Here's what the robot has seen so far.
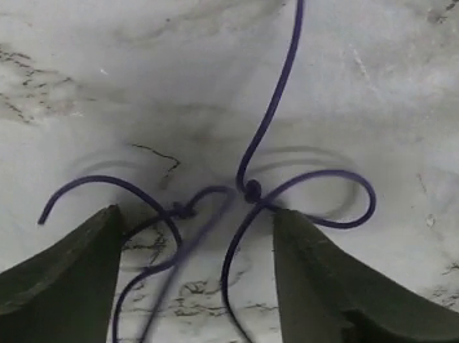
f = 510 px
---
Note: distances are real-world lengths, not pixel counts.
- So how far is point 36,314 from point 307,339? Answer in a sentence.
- The distance from point 36,314 to point 307,339 is 4.8 cm.
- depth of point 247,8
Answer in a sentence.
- Along the camera's viewing axis, point 247,8 is 12.2 cm out.
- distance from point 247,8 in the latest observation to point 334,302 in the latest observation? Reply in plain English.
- Straight-line distance, point 247,8 in the latest observation to point 334,302 in the latest observation: 7.4 cm.
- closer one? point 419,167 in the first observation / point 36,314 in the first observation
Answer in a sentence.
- Of point 36,314 in the first observation and point 419,167 in the first observation, the one nearer the lens is point 36,314 in the first observation.
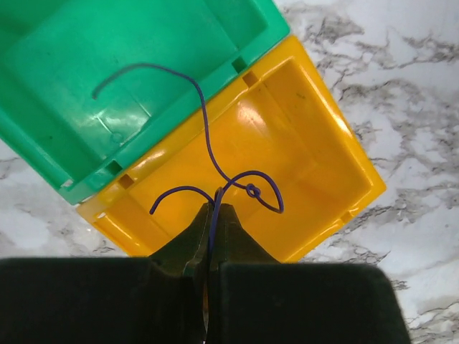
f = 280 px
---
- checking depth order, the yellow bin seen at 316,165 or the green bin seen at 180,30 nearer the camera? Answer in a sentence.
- Of the yellow bin seen at 316,165 and the green bin seen at 180,30, the lower depth value goes to the green bin.
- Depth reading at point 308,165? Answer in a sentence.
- The distance from the camera to point 308,165 is 25.6 cm.
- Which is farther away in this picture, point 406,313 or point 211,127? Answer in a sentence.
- Seen from the camera, of point 406,313 and point 211,127 the further one is point 406,313.
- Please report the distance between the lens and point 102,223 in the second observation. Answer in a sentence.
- Point 102,223 in the second observation is at a depth of 19.3 cm.
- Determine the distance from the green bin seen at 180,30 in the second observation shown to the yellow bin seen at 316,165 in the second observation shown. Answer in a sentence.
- In the real scene, the green bin seen at 180,30 in the second observation shown and the yellow bin seen at 316,165 in the second observation shown are separated by 16.0 cm, point to point.
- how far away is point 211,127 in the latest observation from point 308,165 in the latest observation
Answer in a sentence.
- Between point 308,165 in the latest observation and point 211,127 in the latest observation, the distance is 9.5 cm.
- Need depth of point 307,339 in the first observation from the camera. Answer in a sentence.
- Point 307,339 in the first observation lies at roughly 9.6 cm from the camera.
